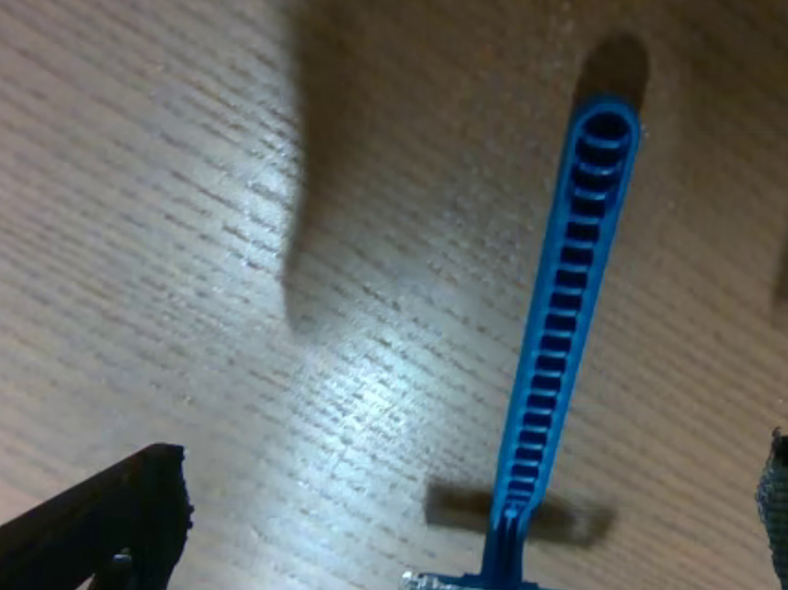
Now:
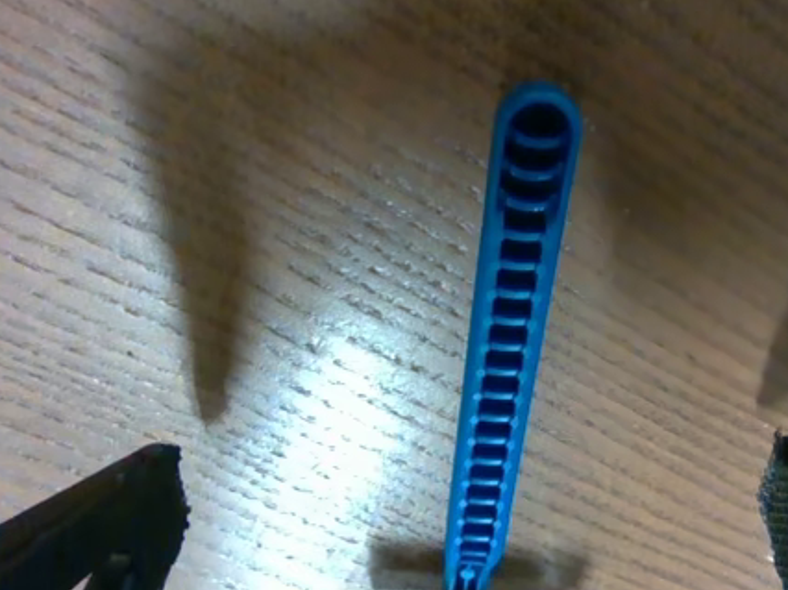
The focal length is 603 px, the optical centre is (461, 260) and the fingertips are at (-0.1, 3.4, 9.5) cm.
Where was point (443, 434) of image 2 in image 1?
[499, 388]
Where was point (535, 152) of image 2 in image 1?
[600, 152]
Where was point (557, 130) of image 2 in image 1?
[620, 133]
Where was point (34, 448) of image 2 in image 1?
[159, 377]
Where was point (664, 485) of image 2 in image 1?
[687, 449]
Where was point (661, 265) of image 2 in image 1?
[697, 252]
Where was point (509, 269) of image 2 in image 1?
[566, 270]
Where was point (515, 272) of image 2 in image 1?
[570, 273]
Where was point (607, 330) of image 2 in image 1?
[647, 306]
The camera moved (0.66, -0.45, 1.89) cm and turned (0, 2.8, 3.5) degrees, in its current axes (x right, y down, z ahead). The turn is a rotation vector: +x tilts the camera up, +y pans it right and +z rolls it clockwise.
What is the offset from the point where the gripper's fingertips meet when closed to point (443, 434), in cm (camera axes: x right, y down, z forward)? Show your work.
Same point in image 1: (499, 388)
Lens distortion: small
With the camera's turn undone = (499, 388) rotated by (0, -2.8, -3.5) degrees = (477, 386)
Shift in y = 386 - 434 = -48 px
Pixels from centre = 386 - 260 = 126 px
Depth = (focal length * move down - pixels from centre * move ahead) / shift = (603 * (-0.45) - 126 * 1.89) / (-48) = (-271.35 - 238.14) / (-48) = -509.49 / (-48) = 10.6 cm
Right of the camera = (x - centre x) * depth / focal length = (443 - 461) * 10.6 / 603 = -0.3 cm
Down from the camera = (y - centre y) * depth / focal length = (434 - 260) * 10.6 / 603 = 3.1 cm
From the fingertips = (right, down, depth) - fingertips = (-0.3, 3.1, 10.6) - (-0.1, 3.4, 9.5) = (-0.2, -0.3, 1.1) cm
If I closed now, would that point be between the fingertips? maybe
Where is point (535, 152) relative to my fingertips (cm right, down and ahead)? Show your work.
Same point in image 1: (600, 152)
Lens distortion: small
With the camera's turn undone = (600, 152) rotated by (0, -2.8, -3.5) degrees = (563, 146)
Shift in x = 563 - 535 = 28 px
Pixels from centre = 563 - 461 = 102 px
Depth = (focal length * move right - pixels from centre * move ahead) / shift = (603 * 0.66 - 102 * 1.89) / 28 = (397.98 - 192.78) / 28 = 205.2 / 28 = 7.3 cm
Right of the camera = (x - centre x) * depth / focal length = (535 - 461) * 7.3 / 603 = 0.9 cm
Down from the camera = (y - centre y) * depth / focal length = (152 - 260) * 7.3 / 603 = -1.3 cm
From the fingertips = (right, down, depth) - fingertips = (0.9, -1.3, 7.3) - (-0.1, 3.4, 9.5) = (1.0, -4.7, -2.2) cm
If I closed now, would that point be between the fingertips? no
